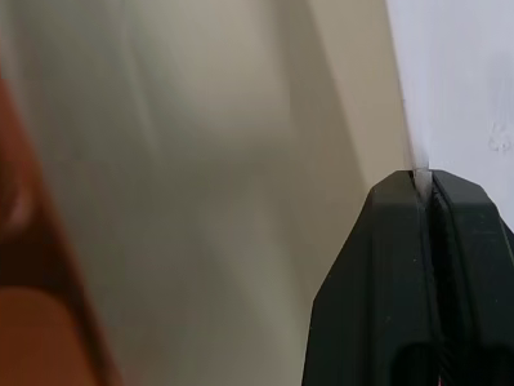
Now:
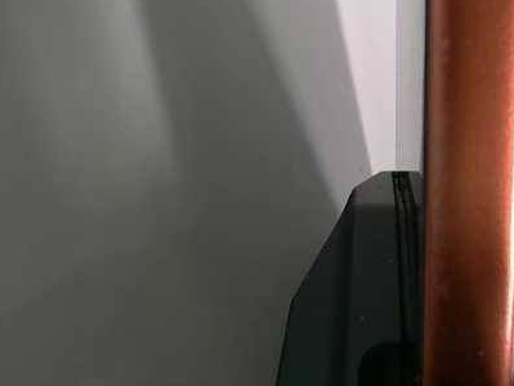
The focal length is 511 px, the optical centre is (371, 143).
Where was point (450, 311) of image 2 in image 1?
moved
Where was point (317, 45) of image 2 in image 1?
[104, 118]
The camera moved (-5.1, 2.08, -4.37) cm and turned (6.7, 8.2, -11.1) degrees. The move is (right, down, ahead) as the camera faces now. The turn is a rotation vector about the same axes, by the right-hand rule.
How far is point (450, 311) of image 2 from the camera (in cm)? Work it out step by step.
Same point in image 1: it moved, so can't triangulate
Estimated depth ≈ 5.5 cm
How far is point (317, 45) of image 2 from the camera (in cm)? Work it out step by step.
Same point in image 1: (104, 118)
Lens distortion: small
With the camera's turn undone = (104, 118) rotated by (-6.7, -8.2, 11.1) degrees = (10, 115)
Disparity in x = 10 − 317 = -307 px
Pixels from centre = 10 − 371 = -361 px
Depth = (focal length × move right − pixels from centre × move ahead) ÷ disparity = (511 × (-5.1) − (-361) × (-4.37)) ÷ (-307) = (-2606.1 − 1577.57) ÷ (-307) = -4183.67 ÷ (-307) = 13.6 cm
